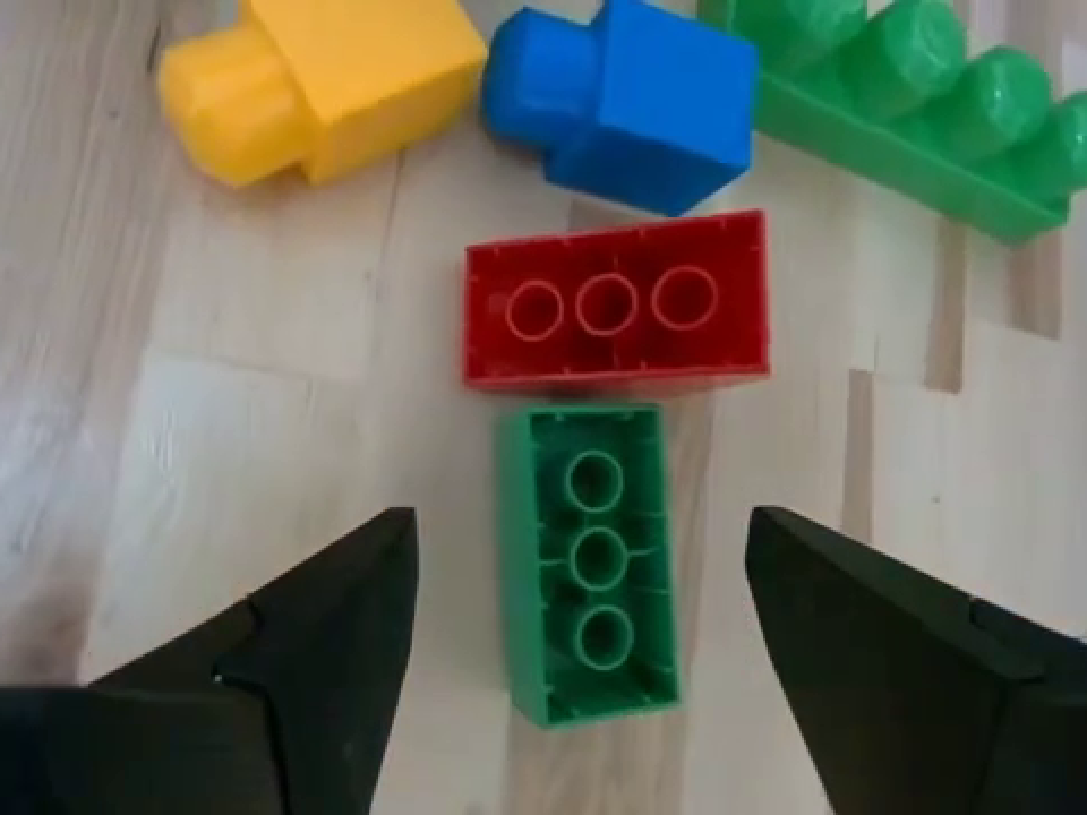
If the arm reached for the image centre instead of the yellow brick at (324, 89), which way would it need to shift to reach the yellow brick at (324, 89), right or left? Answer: left
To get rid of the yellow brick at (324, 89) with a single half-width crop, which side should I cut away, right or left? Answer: left
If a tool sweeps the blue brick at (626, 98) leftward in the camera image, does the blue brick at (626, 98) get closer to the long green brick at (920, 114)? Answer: no
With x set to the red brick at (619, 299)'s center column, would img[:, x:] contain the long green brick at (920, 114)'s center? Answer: yes
